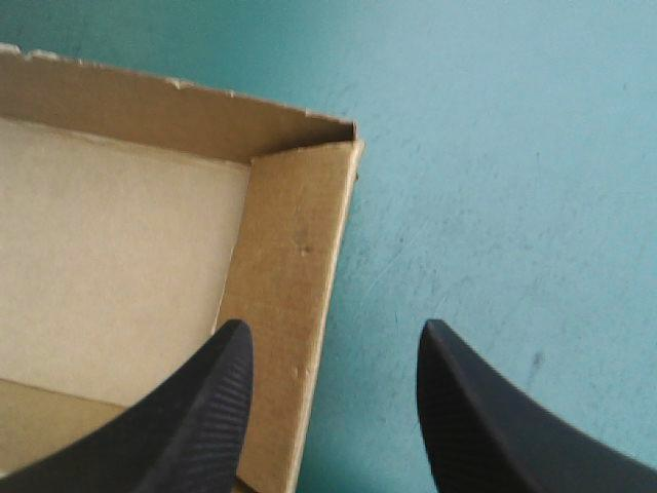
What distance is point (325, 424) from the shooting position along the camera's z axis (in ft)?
1.08

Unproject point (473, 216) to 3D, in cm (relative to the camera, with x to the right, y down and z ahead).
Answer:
(10.2, -0.5, 35.3)

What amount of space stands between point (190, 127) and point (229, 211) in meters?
0.07

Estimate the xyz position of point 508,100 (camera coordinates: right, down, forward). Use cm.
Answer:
(13.1, -8.9, 37.0)

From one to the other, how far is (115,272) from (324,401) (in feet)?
0.54

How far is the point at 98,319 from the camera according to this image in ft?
1.11

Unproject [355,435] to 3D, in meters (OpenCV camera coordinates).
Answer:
(0.018, 0.137, 0.327)

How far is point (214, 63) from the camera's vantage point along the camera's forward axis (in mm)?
373

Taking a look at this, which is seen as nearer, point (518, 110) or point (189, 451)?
point (189, 451)

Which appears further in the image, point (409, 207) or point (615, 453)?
point (409, 207)

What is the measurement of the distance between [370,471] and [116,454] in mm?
291

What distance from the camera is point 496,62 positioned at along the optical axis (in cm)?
37.5

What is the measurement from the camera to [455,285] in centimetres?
34.5

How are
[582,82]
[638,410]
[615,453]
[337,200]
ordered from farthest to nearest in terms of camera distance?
[582,82] > [638,410] > [337,200] > [615,453]

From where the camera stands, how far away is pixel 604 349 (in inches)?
13.28

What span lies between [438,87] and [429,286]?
144 mm

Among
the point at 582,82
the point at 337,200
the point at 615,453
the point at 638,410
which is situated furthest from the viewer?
the point at 582,82

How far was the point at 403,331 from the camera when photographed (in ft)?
1.11

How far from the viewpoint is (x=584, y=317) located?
34.1 centimetres

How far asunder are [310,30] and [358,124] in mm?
82

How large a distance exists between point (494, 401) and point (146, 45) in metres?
0.37

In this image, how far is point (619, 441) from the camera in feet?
1.07

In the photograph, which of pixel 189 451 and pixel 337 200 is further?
pixel 337 200
